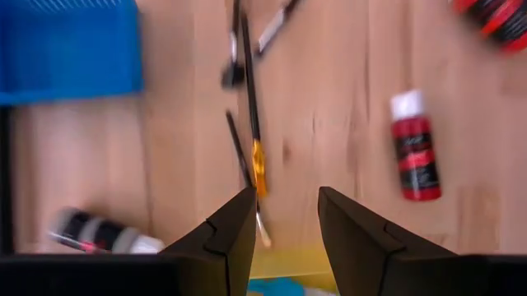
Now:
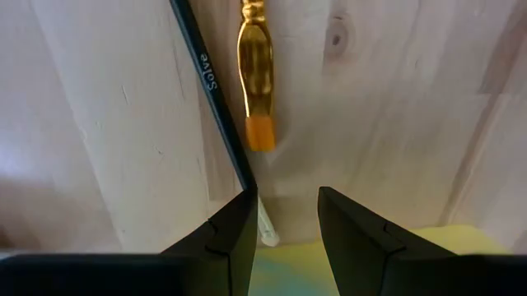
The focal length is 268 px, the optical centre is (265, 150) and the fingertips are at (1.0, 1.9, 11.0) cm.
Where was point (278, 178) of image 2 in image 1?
[270, 211]
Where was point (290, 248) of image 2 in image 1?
[281, 251]
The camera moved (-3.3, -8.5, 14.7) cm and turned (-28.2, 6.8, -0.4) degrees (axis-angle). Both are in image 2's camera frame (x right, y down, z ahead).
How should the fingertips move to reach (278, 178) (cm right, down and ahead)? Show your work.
In image 1: (270, 211)
Lens distortion: small
Corrected for the turn = (270, 211) rotated by (28.2, -6.8, 0.4) degrees = (237, 76)
Disparity in y = 76 - 178 = -102 px
Pixels from centre = 76 - 150 = -74 px
Depth = (focal length * move down - pixels from centre * move ahead) / disparity = (268 * (-8.5) - (-74) * 14.7) / (-102) = (-2278 - (-1087.8)) / (-102) = -1190.2 / (-102) = 11.7 cm
Right of the camera = (x - centre x) * depth / focal length = (278 - 265) * 11.7 / 268 = 0.6 cm
Down from the camera = (y - centre y) * depth / focal length = (178 - 150) * 11.7 / 268 = 1.2 cm
Offset = (right, down, depth) - fingertips = (0.6, 1.2, 11.7) - (1.0, 1.9, 11.0) = (-0.4, -0.7, 0.7) cm
If I closed now, would that point be between the fingertips? maybe
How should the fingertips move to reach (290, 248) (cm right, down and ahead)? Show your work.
In image 1: (281, 251)
Lens distortion: small
Corrected for the turn = (281, 251) rotated by (28.2, -6.8, 0.4) degrees = (248, 114)
Disparity in y = 114 - 248 = -134 px
Pixels from centre = 114 - 150 = -36 px
Depth = (focal length * move down - pixels from centre * move ahead) / disparity = (268 * (-8.5) - (-36) * 14.7) / (-134) = (-2278 - (-529.2)) / (-134) = -1748.8 / (-134) = 13.1 cm
Right of the camera = (x - centre x) * depth / focal length = (290 - 265) * 13.1 / 268 = 1.2 cm
Down from the camera = (y - centre y) * depth / focal length = (248 - 150) * 13.1 / 268 = 4.8 cm
Offset = (right, down, depth) - fingertips = (1.2, 4.8, 13.1) - (1.0, 1.9, 11.0) = (0.2, 2.9, 2.1) cm
If I closed now, would that point be between the fingertips? no
